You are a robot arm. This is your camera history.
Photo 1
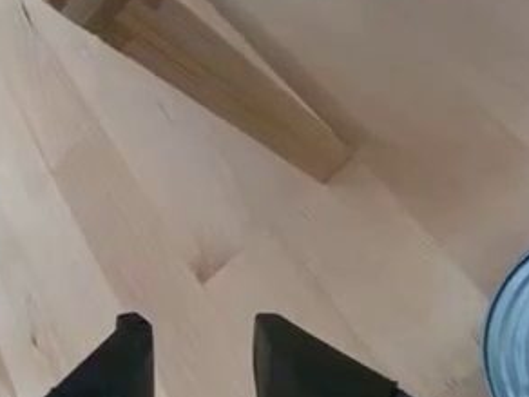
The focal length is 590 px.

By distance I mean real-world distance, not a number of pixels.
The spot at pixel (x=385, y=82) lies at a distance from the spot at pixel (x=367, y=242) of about 7.0 cm.
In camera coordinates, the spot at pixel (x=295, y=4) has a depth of 30.0 cm.
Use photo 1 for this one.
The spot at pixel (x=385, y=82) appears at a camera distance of 27.1 cm.
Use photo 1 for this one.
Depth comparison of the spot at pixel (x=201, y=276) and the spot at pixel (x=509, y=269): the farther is the spot at pixel (x=201, y=276).
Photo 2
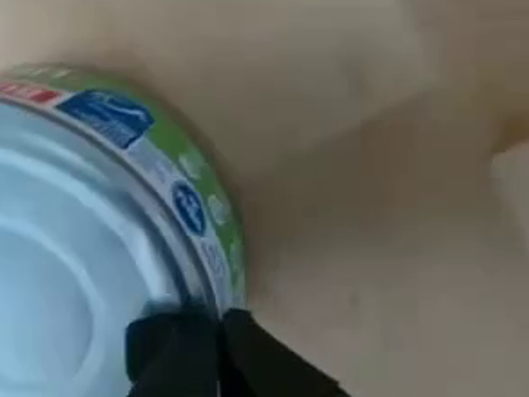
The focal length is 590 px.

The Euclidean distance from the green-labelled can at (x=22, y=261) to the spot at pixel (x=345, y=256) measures 5.9 cm.
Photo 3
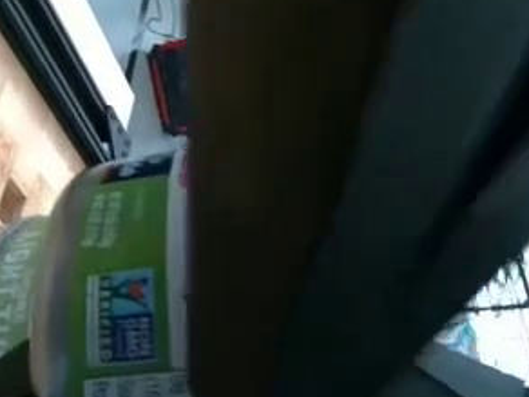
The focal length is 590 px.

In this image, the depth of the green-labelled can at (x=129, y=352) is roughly 6.7 cm.
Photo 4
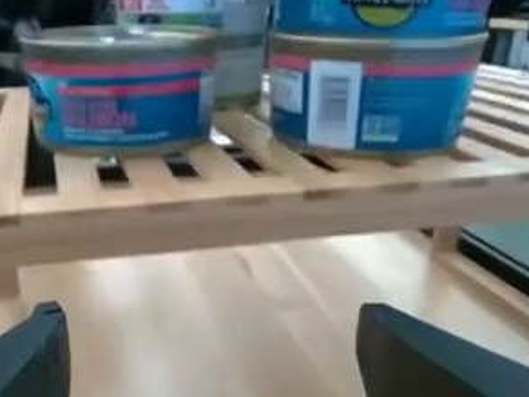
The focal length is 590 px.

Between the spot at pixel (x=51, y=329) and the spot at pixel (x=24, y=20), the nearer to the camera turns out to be the spot at pixel (x=51, y=329).
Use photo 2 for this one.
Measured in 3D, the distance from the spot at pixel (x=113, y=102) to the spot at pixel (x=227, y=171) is 2.4 cm.
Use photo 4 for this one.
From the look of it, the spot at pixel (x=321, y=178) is 21.7 cm from the camera.
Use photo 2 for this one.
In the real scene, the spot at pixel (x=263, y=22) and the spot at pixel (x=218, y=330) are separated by 4.9 cm, point to point.
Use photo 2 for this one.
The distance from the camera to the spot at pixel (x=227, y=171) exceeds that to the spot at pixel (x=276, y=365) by 2.9 cm.
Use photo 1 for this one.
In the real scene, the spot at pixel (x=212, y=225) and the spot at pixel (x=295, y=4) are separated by 11.5 cm, point to point.
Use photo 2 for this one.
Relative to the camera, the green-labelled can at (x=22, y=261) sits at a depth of 10.2 cm.
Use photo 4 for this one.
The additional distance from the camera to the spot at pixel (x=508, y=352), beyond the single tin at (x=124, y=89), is 17.4 cm.
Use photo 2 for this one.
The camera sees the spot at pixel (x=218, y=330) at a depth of 9.4 cm.
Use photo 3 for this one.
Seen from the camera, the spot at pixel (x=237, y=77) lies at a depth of 4.0 cm.
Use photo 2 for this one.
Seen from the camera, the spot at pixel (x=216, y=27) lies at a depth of 9.9 cm.
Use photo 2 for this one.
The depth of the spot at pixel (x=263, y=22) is 9.7 cm.
